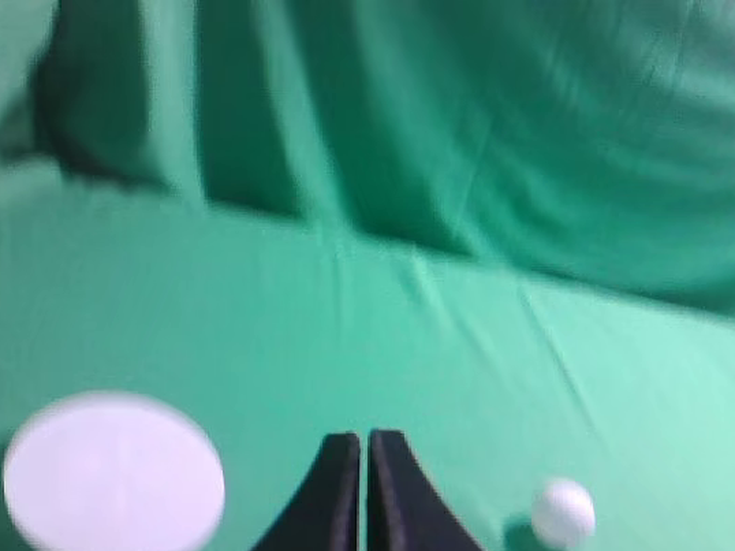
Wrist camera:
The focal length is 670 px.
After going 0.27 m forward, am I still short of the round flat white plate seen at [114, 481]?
No.
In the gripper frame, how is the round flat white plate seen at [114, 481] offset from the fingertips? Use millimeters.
139 mm left, 155 mm down, 215 mm forward.
